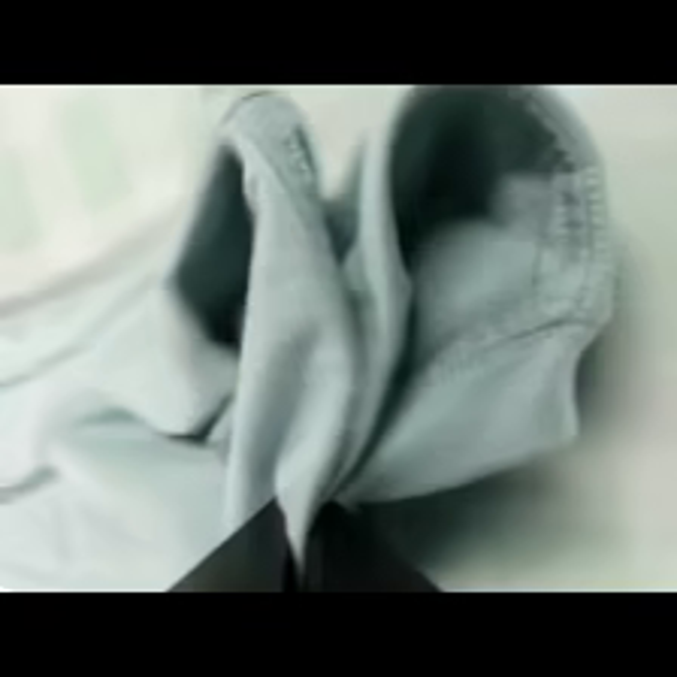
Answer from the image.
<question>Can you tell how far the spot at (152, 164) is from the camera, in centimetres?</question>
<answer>24.5</answer>
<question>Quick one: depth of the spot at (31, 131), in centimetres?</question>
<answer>28.9</answer>
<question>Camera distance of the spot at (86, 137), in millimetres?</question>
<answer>264</answer>
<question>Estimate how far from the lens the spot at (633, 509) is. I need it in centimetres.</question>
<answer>16.4</answer>
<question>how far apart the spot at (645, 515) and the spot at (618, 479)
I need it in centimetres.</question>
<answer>1.0</answer>
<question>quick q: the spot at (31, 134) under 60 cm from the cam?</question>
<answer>yes</answer>
